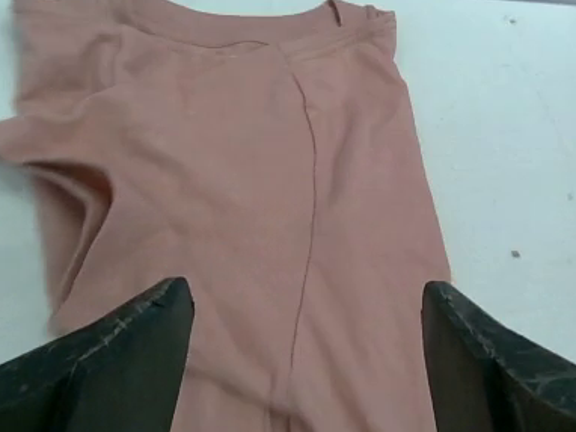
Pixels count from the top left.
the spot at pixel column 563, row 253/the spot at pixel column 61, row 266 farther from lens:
The spot at pixel column 563, row 253
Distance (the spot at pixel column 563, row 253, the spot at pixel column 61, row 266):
32.5 cm
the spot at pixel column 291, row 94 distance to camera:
39.3 cm
